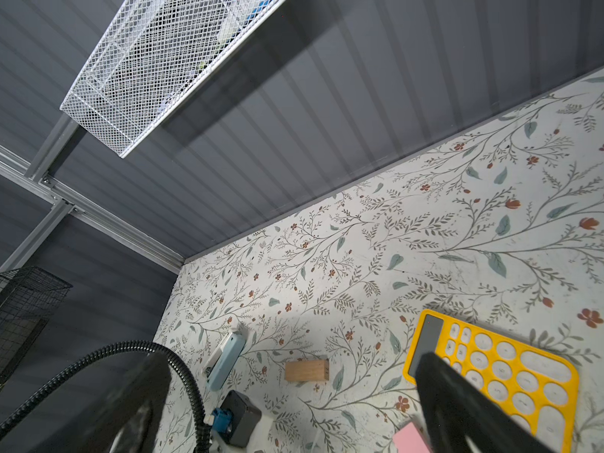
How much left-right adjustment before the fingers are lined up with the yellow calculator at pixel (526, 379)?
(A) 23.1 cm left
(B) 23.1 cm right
B
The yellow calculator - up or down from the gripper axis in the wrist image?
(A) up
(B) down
B
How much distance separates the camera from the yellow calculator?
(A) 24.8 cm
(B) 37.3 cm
A
